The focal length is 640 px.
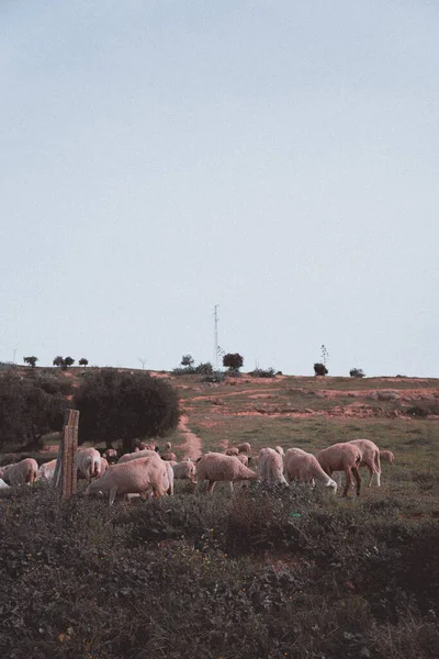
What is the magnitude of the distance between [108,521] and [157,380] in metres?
26.3

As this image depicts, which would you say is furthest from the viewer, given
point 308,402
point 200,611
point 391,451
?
point 308,402

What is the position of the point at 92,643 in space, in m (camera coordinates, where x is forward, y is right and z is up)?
(9.35, -1.86, -4.60)

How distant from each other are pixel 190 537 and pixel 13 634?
12.3 ft

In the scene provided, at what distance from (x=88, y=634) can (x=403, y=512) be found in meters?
6.88

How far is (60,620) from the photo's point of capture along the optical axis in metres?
9.89

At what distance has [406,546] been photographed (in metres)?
11.2

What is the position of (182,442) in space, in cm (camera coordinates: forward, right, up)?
(3650, -211, -644)

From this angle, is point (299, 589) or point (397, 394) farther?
point (397, 394)

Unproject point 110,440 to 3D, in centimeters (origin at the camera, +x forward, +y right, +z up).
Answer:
(3678, -630, -643)

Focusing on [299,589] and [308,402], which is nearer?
[299,589]

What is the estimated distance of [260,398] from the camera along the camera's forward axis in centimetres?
5966

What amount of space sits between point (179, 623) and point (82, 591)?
1930 mm

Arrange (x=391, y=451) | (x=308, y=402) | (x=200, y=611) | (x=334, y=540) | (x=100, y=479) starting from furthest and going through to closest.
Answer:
(x=308, y=402)
(x=391, y=451)
(x=100, y=479)
(x=334, y=540)
(x=200, y=611)

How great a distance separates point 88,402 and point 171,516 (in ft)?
83.7

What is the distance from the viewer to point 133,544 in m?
12.3

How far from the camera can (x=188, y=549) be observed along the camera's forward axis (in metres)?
11.5

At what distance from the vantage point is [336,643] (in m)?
9.26

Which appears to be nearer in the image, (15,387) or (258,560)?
(258,560)

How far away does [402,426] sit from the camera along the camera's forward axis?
128ft

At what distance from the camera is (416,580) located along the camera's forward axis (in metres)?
10.6

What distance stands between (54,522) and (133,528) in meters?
1.56

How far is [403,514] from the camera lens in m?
13.0
